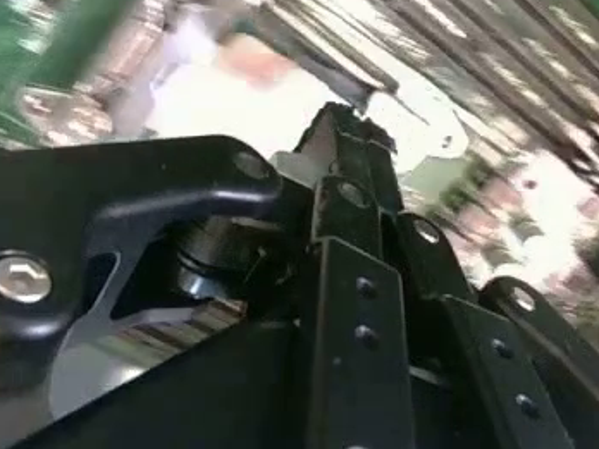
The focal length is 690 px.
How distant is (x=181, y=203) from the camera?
0.097 meters

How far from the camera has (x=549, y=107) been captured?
18.6cm

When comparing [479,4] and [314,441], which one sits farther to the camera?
[479,4]

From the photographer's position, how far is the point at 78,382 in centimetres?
20.5

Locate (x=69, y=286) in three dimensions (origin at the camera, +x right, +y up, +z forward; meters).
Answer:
(-0.024, -0.007, 0.073)

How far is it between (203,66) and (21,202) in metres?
0.092

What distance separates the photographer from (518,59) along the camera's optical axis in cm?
17.7

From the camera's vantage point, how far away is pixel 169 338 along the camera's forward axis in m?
0.218

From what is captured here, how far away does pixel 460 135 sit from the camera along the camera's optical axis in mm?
189

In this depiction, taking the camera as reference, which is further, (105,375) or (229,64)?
(105,375)

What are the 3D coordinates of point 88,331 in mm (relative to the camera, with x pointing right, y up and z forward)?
(-29, -15, 95)

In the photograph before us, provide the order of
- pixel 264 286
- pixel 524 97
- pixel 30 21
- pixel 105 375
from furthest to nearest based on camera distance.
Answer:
pixel 105 375 > pixel 524 97 > pixel 30 21 > pixel 264 286

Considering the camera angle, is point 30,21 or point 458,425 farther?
point 30,21

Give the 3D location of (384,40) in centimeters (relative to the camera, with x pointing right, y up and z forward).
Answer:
(2.1, 4.7, 17.0)

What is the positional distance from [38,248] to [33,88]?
10.8cm

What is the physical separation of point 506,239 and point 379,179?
0.089m

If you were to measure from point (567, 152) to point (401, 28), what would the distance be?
0.204 feet

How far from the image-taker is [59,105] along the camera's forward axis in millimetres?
171

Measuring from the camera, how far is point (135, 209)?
9.0 cm

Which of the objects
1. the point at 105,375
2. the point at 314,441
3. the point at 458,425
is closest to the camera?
the point at 314,441

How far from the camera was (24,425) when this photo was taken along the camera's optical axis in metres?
0.068
